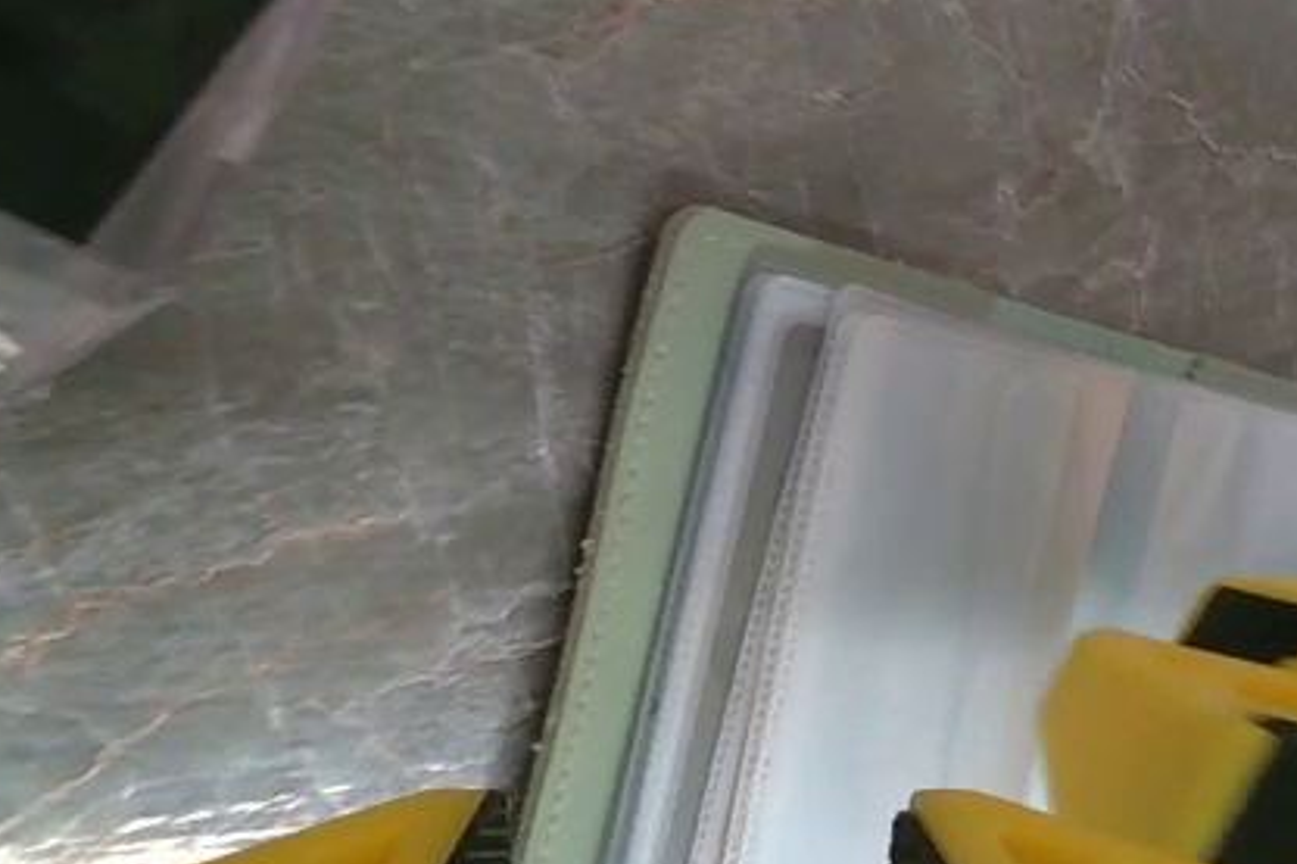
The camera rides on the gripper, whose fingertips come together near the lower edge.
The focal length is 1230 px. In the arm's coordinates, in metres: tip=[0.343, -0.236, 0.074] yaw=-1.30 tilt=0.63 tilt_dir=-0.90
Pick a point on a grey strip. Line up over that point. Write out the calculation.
Grey strip: pixel (749, 538)
Spot straight below the gripper: (410, 596)
Error right in the image: about 0.044 m
Error up in the image: about 0.000 m
Image right, in the arm's axes = (cos(yaw), sin(yaw)) = (cos(-1.30), sin(-1.30)) = (0.267, -0.964)
Image up, in the arm's axes = (-sin(yaw), cos(yaw)) = (0.964, 0.267)
Move = error right * image right + error up * image up = 0.044 * (0.267, -0.964) + 0.000 * (0.964, 0.267) = (0.012, -0.042) m
New position = tip + move = (0.343, -0.236) + (0.012, -0.042) = (0.355, -0.278) m
Length of the move = sqrt(0.012^2 + (-0.042)^2) = 0.044 m
Lined up already (within 0.02 m)? 0.044 >= 0.02, so no
